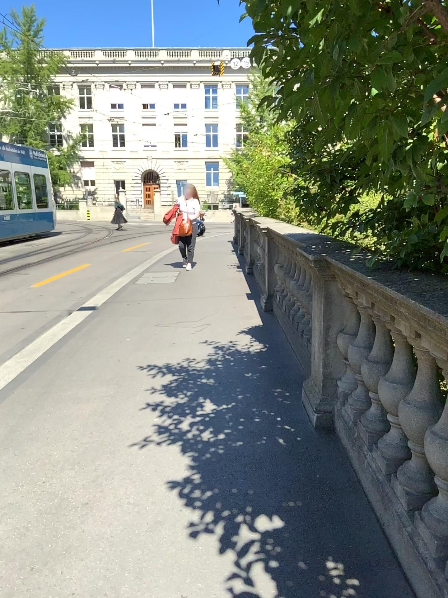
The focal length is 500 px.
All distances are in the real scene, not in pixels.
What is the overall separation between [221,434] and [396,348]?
50.1 inches

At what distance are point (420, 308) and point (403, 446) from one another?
2.90 ft

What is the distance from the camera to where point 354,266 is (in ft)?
7.59

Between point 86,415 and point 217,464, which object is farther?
point 86,415

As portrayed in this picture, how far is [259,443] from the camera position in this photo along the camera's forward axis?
9.34 feet

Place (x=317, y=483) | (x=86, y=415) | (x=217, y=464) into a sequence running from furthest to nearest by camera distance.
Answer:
1. (x=86, y=415)
2. (x=217, y=464)
3. (x=317, y=483)

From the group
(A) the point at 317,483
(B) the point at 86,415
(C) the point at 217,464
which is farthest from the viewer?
(B) the point at 86,415

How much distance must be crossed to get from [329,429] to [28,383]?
7.91 ft

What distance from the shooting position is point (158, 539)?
2.07 m

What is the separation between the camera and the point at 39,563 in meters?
1.98

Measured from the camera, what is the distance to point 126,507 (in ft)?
7.58

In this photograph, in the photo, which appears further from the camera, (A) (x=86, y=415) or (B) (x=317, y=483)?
(A) (x=86, y=415)

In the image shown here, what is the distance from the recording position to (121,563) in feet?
6.40

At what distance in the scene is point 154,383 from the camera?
3906mm

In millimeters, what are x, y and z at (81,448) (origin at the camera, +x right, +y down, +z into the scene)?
(-832, 878, 2910)

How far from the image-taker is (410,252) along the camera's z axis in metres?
2.09

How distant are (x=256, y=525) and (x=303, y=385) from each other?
133 centimetres

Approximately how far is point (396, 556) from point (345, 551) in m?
0.19

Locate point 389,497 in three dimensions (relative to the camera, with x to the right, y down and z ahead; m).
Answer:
(0.67, 0.81, 2.04)

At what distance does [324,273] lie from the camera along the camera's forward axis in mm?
2994

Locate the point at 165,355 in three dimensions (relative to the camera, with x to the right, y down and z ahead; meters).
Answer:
(-0.54, 0.53, 4.56)

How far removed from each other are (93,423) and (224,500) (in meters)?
1.27
